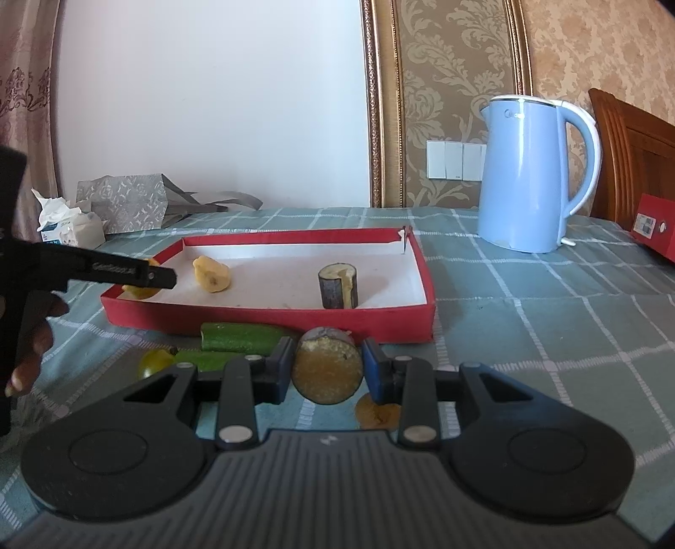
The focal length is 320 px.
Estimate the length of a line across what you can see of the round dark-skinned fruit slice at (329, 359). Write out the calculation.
Real size ~ 3.2 cm
Endpoints: (322, 404), (335, 328)
Size in the image = sqrt((335 - 322)**2 + (404 - 328)**2) = 77 px
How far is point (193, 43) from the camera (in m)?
0.700
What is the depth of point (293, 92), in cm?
73.5
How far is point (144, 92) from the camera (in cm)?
77.4
